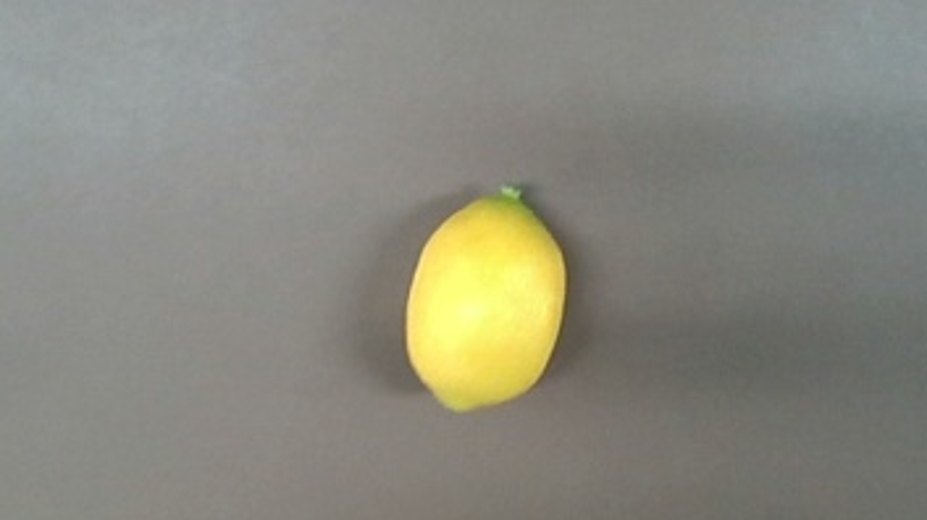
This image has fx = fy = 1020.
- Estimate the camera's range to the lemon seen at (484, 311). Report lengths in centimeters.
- 39.9 centimeters
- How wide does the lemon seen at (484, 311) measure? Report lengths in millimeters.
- 62 millimeters
